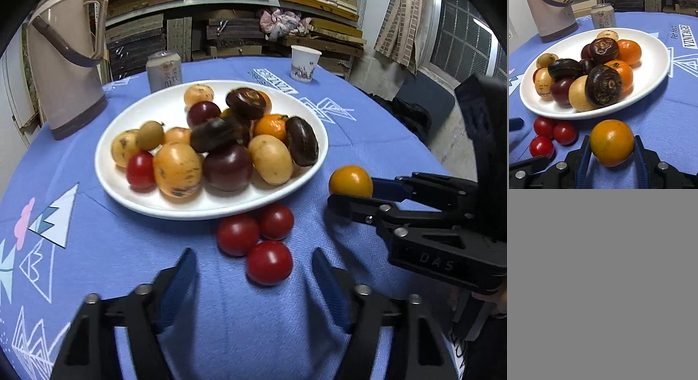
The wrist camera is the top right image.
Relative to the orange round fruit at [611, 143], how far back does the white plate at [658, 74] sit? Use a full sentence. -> With the orange round fruit at [611, 143] set to zero depth, the white plate at [658, 74] sits at 0.071 m.
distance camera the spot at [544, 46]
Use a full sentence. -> The image puts the spot at [544, 46] at a depth of 0.441 m.
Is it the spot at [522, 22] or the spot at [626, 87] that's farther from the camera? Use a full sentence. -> When the spot at [522, 22] and the spot at [626, 87] are compared by camera distance, the farther is the spot at [522, 22].
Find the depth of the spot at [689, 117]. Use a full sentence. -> The estimated depth of the spot at [689, 117] from the camera is 0.142 m.
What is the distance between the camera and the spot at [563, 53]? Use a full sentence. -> From the lens, the spot at [563, 53] is about 0.302 m away.
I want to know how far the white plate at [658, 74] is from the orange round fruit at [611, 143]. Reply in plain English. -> Straight-line distance, the white plate at [658, 74] to the orange round fruit at [611, 143]: 0.115 m.
